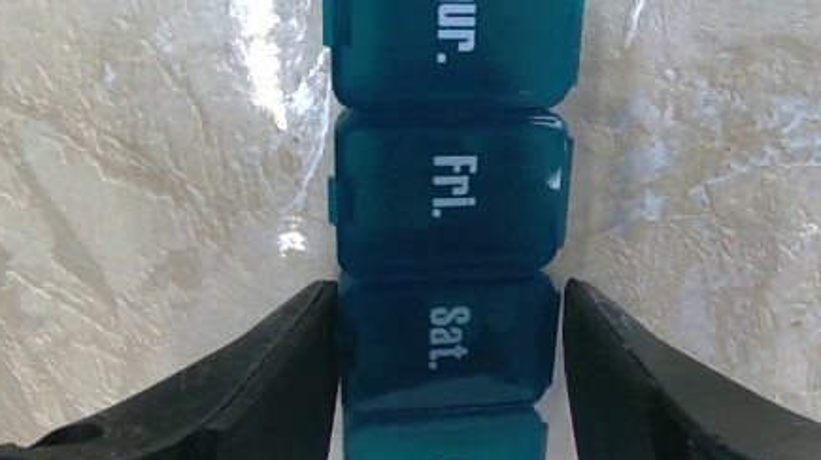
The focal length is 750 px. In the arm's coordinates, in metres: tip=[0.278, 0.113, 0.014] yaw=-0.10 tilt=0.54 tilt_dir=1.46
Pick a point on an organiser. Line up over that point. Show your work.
Organiser: pixel (457, 16)
Where the gripper would land: (451, 296)
Offset right in the image: about 0.001 m
Offset up in the image: about 0.056 m
Image right, in the arm's axes = (cos(yaw), sin(yaw)) = (cos(-0.10), sin(-0.10)) = (0.995, -0.100)
Image up, in the arm's axes = (-sin(yaw), cos(yaw)) = (0.100, 0.995)
Move = offset right * image right + offset up * image up = 0.001 * (0.995, -0.100) + 0.056 * (0.100, 0.995) = (0.007, 0.056) m
New position = tip + move = (0.278, 0.113) + (0.007, 0.056) = (0.285, 0.169) m
Distance to move = sqrt(0.007^2 + 0.056^2) = 0.056 m
Already lined up (within 0.02 m)? 0.056 >= 0.02, so no
